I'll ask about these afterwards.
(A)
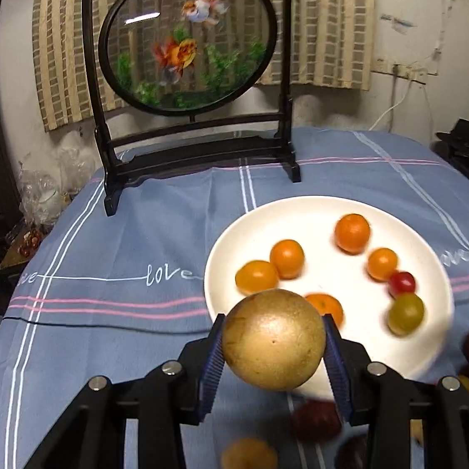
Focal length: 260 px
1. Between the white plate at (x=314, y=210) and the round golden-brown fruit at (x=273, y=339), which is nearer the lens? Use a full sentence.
Looking at the round golden-brown fruit at (x=273, y=339) and the white plate at (x=314, y=210), the camera sits closer to the round golden-brown fruit.
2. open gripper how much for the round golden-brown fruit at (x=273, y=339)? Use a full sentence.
The width of the round golden-brown fruit at (x=273, y=339) is 0.04 metres.
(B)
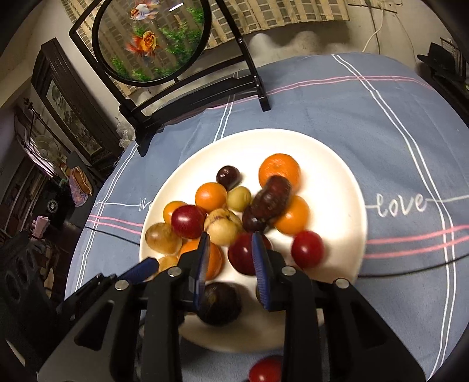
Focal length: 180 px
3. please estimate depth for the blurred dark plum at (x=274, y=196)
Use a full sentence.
The distance from the camera to the blurred dark plum at (x=274, y=196) is 0.13 metres.
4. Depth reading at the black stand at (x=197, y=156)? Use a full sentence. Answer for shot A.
The black stand at (x=197, y=156) has a depth from the camera of 0.44 metres.
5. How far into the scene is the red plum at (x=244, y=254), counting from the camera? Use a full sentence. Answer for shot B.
The image puts the red plum at (x=244, y=254) at a depth of 0.14 metres.
